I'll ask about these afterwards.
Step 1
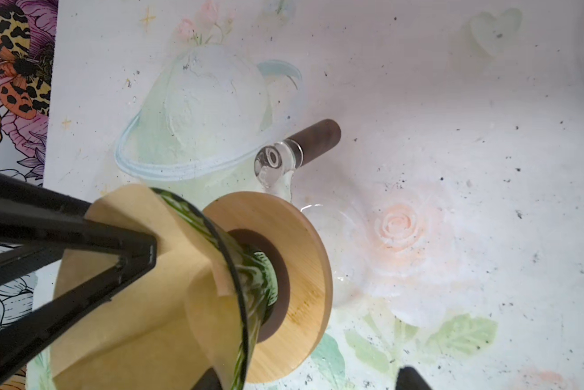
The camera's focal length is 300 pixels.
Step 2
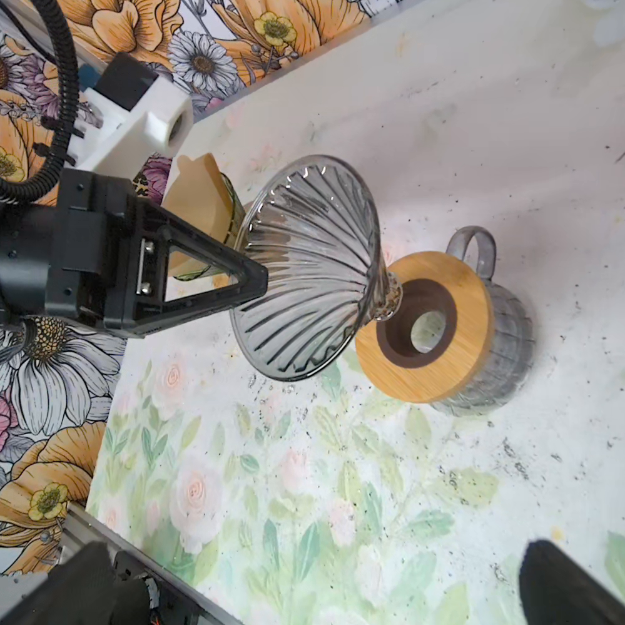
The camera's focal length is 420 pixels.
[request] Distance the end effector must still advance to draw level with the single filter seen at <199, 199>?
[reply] 0.30 m
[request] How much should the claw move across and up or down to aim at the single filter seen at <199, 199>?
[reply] Left by 0.09 m / up by 0.02 m
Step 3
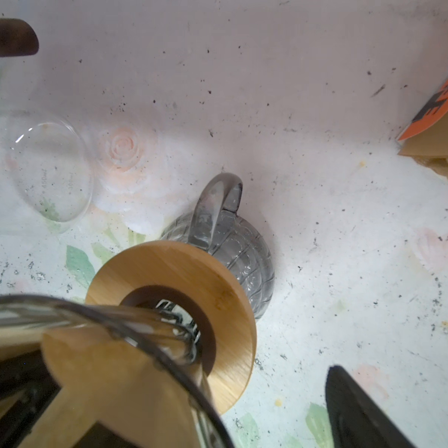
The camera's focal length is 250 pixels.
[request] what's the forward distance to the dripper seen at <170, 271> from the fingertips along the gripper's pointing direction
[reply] 0.05 m
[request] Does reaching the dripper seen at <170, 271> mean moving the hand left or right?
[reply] Left
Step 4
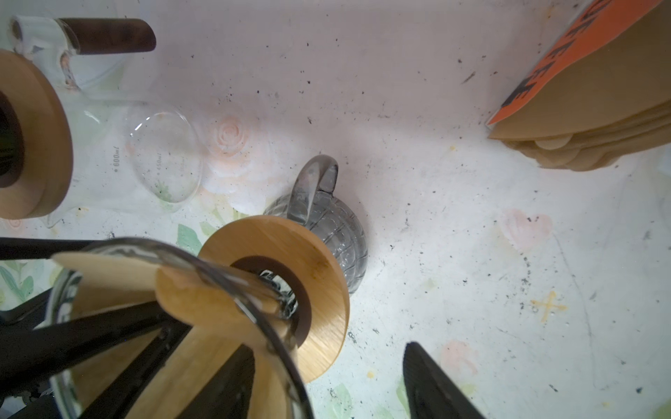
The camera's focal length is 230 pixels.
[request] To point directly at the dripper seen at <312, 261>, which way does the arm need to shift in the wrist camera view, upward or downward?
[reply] Up
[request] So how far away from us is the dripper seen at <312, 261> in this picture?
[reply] 0.13 m
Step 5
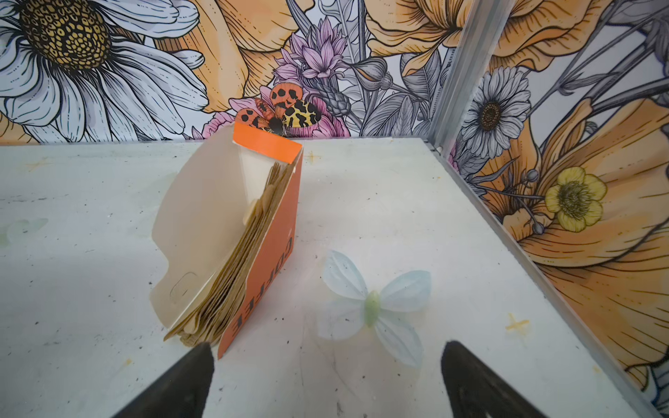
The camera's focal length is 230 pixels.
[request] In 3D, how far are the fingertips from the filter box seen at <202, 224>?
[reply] 0.13 m
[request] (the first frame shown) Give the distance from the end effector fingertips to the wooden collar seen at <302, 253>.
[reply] 0.07 m
